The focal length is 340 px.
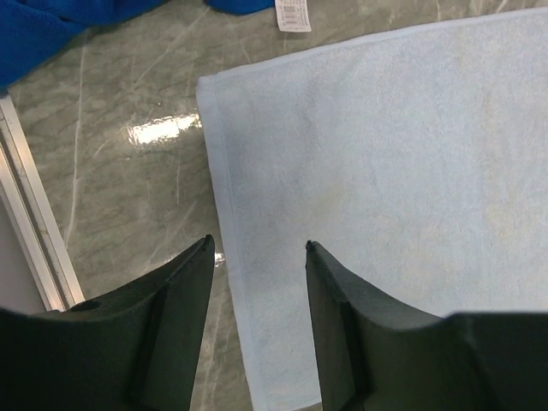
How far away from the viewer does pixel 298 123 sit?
281 millimetres

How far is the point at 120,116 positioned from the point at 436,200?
0.950 feet

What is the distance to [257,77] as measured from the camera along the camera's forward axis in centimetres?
26.6

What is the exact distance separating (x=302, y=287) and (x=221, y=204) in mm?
109

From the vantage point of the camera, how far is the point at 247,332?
1.011ft

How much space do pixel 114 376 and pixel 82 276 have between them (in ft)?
0.795

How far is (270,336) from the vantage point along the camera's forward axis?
1.030ft

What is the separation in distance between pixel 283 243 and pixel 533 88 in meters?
0.286

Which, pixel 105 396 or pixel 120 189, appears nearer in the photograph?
pixel 105 396

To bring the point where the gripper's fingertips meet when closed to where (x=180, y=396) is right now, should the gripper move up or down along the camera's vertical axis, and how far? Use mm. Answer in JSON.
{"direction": "down", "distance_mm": 38}

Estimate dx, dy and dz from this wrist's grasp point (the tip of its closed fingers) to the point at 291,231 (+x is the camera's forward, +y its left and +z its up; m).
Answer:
(0.149, -0.023, -0.004)

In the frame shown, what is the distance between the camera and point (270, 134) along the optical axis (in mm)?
278

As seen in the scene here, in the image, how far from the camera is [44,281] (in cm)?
28.0

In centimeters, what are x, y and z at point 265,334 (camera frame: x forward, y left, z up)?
(31.2, 0.6, -11.8)

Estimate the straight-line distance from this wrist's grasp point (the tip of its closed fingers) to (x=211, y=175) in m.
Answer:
0.140

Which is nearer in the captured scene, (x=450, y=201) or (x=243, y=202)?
(x=243, y=202)

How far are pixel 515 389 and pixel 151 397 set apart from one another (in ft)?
0.253

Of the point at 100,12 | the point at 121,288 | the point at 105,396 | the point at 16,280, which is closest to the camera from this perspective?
the point at 105,396

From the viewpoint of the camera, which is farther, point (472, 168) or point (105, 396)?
point (472, 168)

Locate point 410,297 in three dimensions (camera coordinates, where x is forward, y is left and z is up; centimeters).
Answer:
(33.9, -14.0, -9.1)

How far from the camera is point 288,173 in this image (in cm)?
28.8

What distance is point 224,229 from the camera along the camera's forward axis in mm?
285

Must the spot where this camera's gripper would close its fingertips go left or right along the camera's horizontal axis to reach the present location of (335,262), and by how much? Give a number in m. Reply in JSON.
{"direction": "right", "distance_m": 0.027}

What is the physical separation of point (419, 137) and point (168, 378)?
0.966 ft

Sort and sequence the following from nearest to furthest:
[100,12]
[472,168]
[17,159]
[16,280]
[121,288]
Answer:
[121,288] → [100,12] → [17,159] → [16,280] → [472,168]

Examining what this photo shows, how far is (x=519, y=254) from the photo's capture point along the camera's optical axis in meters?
0.360

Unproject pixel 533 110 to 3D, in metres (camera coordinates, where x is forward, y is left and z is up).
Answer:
(0.328, -0.258, 0.096)
